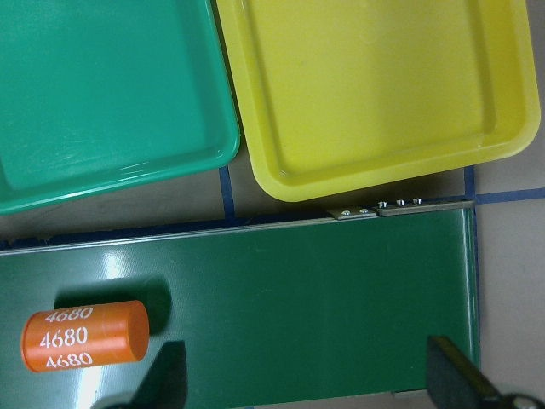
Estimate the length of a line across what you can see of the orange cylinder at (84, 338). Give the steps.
Physical span ≈ 4.6 cm
Endpoints: (81, 307), (88, 366)
Span in the image = √((88 - 81)² + (366 - 307)²) = 59 px
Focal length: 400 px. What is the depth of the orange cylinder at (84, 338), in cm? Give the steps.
Distance = focal length × physical span / span in the image = 400 × 4.6 / 59 = 31.2 cm
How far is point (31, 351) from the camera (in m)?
0.301
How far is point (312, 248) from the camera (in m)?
0.321
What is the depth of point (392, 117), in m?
0.376
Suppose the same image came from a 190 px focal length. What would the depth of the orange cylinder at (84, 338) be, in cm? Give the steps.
Distance = focal length × physical span / span in the image = 190 × 4.6 / 59 = 14.8 cm
